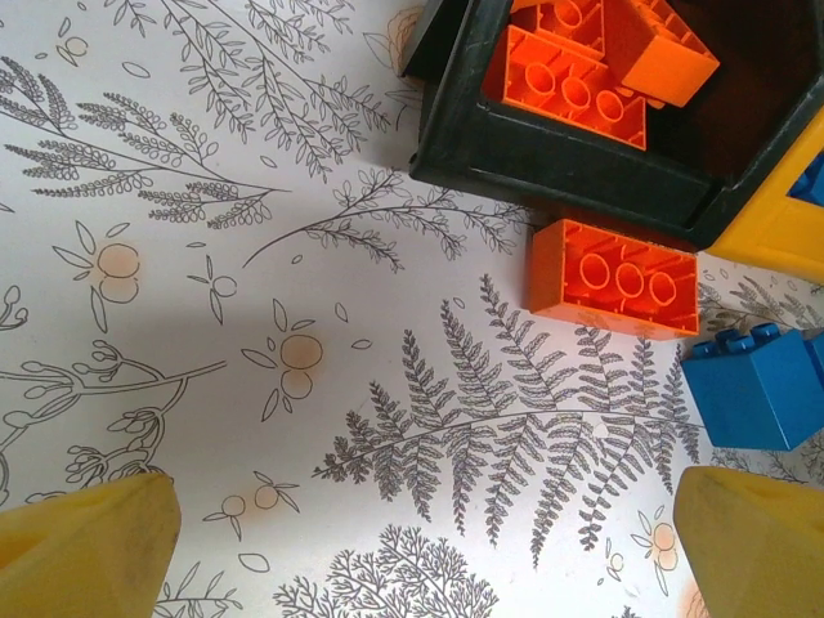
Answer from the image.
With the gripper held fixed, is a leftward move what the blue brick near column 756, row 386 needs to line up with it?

yes

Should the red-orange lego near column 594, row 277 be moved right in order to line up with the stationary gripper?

no

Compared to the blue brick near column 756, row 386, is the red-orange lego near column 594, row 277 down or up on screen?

up

